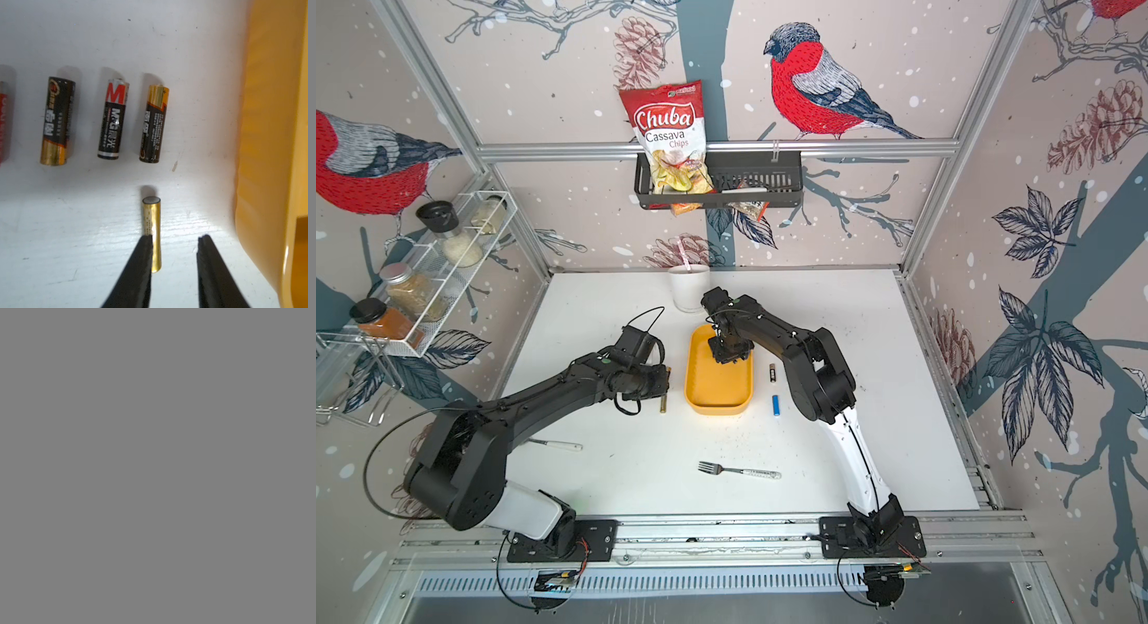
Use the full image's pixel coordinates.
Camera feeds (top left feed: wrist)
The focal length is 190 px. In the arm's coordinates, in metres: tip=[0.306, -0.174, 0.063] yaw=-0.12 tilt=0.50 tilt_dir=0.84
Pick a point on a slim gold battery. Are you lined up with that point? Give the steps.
Slim gold battery: pixel (151, 220)
Going straight down, the gripper lands at: (160, 208)
Gap right in the picture ≈ -0.006 m
Gap up in the picture ≈ -0.007 m
Picture right, in the arm's axes = (cos(yaw), sin(yaw)) = (cos(-0.12), sin(-0.12)) = (0.993, -0.120)
Picture up, in the arm's axes = (-sin(yaw), cos(yaw)) = (0.120, 0.993)
Move = gap right × picture right + gap up × picture up = -0.006 × (0.993, -0.120) + (-0.007) × (0.120, 0.993) = (-0.007, -0.006) m
New position = tip + move = (0.306, -0.174) + (-0.007, -0.006) = (0.299, -0.180) m
Length of the move = √((-0.007)² + (-0.006)²) = 0.009 m
Lined up (within 0.02 m)? 0.009 < 0.02, so yes
